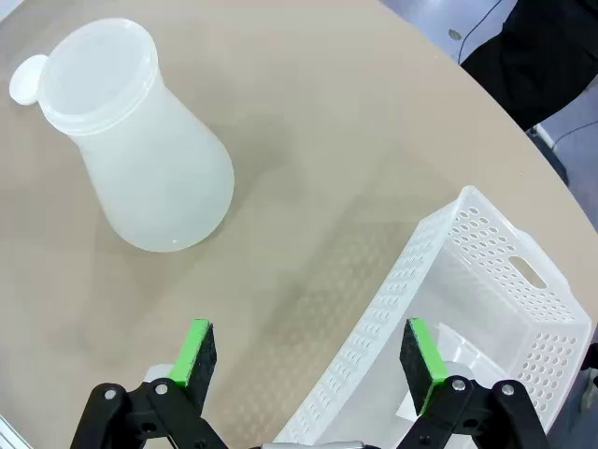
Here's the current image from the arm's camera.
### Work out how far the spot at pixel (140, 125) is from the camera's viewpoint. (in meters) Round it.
0.11 meters.

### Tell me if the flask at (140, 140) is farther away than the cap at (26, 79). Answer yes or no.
No.

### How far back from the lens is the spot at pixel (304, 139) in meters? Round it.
0.28 meters.

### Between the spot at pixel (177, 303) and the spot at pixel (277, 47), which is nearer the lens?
The spot at pixel (177, 303).

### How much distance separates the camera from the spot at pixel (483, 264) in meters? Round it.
0.29 meters.

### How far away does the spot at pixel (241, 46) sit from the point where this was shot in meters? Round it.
0.28 meters.

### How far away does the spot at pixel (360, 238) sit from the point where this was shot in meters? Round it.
0.28 meters.

